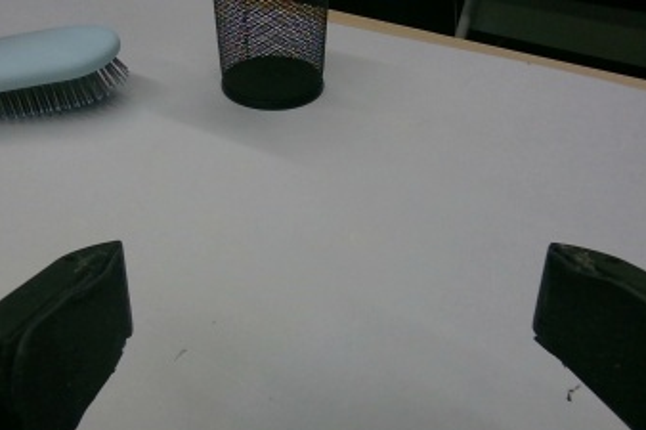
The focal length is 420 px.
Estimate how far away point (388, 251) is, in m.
0.218
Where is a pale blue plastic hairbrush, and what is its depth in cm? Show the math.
Position in the image: (44, 71)
Edges: (0, 39), (14, 116)
Apparent size = √((14 - 0)² + (116 - 39)²) = 78 px
Actual size ≈ 5.3 cm
Depth = focal length × actual size / apparent size = 420 × 5.3 / 78 = 28.5 cm
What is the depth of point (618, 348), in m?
0.070
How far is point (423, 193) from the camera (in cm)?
25.1
